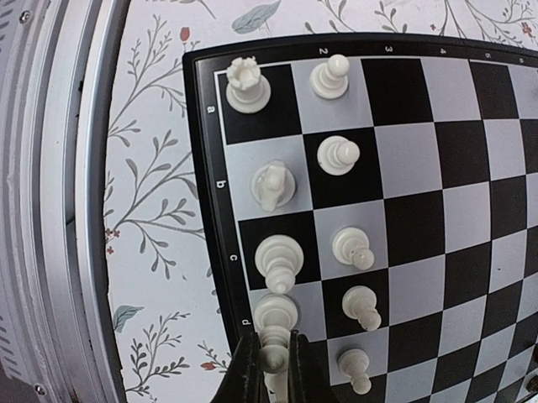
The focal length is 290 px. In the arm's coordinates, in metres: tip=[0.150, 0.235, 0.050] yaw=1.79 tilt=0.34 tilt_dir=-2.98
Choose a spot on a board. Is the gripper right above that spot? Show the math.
Board: pixel (438, 111)
Where the gripper would land: (272, 315)
Gap right in the picture ≈ 0.079 m
Gap up in the picture ≈ 0.089 m
Picture right, in the arm's axes = (cos(yaw), sin(yaw)) = (cos(1.79), sin(1.79)) = (-0.217, 0.976)
Picture up, in the arm's axes = (-sin(yaw), cos(yaw)) = (-0.976, -0.217)
Move = gap right · picture right + gap up · picture up = 0.079 · (-0.217, 0.976) + 0.089 · (-0.976, -0.217) = (-0.104, 0.058) m
Goal = tip + move = (0.150, 0.235) + (-0.104, 0.058) = (0.046, 0.293) m
Length of the move = √((-0.104)² + 0.058²) = 0.119 m
Lined up (within 0.02 m)? 0.119 ≥ 0.02, so no
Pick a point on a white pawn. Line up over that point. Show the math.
White pawn: pixel (329, 81)
Where the gripper would land: (272, 315)
Gap right in the picture ≈ 0.024 m
Gap up in the picture ≈ 0.096 m
Picture right, in the arm's axes = (cos(yaw), sin(yaw)) = (cos(1.79), sin(1.79)) = (-0.217, 0.976)
Picture up, in the arm's axes = (-sin(yaw), cos(yaw)) = (-0.976, -0.217)
Move = gap right · picture right + gap up · picture up = 0.024 · (-0.217, 0.976) + 0.096 · (-0.976, -0.217) = (-0.099, 0.003) m
Goal = tip + move = (0.150, 0.235) + (-0.099, 0.003) = (0.051, 0.238) m
Length of the move = √((-0.099)² + 0.003²) = 0.099 m
Lined up before moving (within 0.02 m)? 0.099 ≥ 0.02, so no
